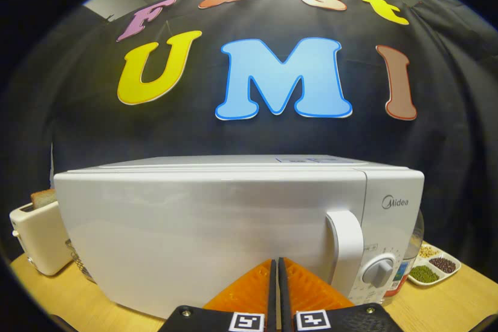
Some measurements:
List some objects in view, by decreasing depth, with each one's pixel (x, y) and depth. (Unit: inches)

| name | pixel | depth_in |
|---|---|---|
| brown letter I | [399, 105] | 18.3 |
| blue letter M | [312, 61] | 17.1 |
| yellow letter U | [132, 91] | 17.1 |
| white microwave oven | [156, 236] | 5.3 |

